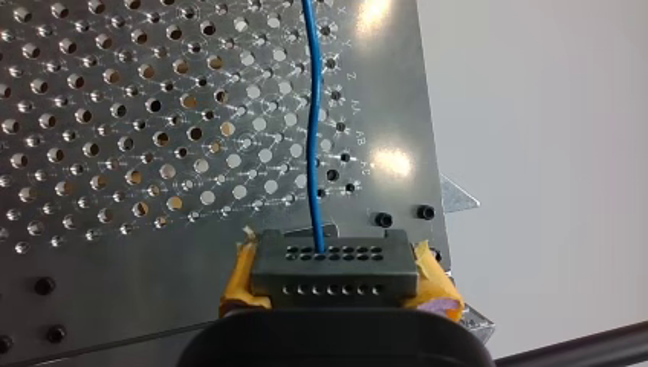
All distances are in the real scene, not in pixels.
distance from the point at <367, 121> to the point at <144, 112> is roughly 13.7 cm
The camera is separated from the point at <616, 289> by 38.3 cm.
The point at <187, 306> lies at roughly 29.1 cm from the camera.
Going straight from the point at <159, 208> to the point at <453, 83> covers 21.2 cm.
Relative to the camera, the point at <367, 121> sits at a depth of 29.9 cm.
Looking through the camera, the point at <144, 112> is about 27.6 cm away.
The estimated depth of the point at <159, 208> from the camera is 28.2 cm.
